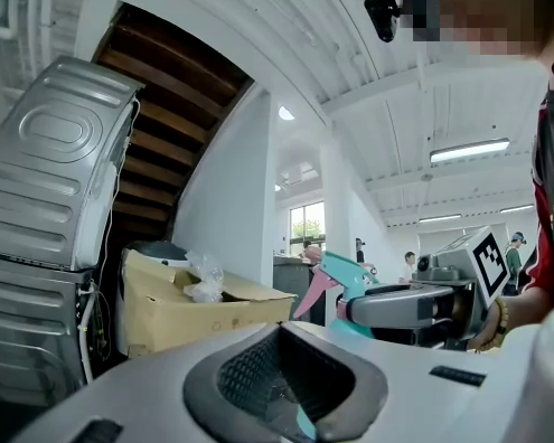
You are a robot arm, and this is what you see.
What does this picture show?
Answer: It shows a white-walled workshop-like room with an open cardboard box, grey metal units under a wooden staircase, gripper-like equipment up close and a few people around.
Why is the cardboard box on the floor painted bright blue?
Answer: The cardboard box isn't blue; it's a plain tan-brown.
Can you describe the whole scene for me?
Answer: This is a wide-angle view of a bright indoor space with white walls, a white ceiling and the underside of a wooden staircase on the left. Silver-grey appliance-like units stand beside an open cardboard box with clear plastic in it, while a device with a black-and-white square marker and pink and teal parts is on the right. A person in red is partly visible at the right edge, and other people are in the background.
what depth is the point at (345, 275) at
In feet, please.
Answer: In camera coordinates, the point at (345, 275) has a depth of 0.5 feet.
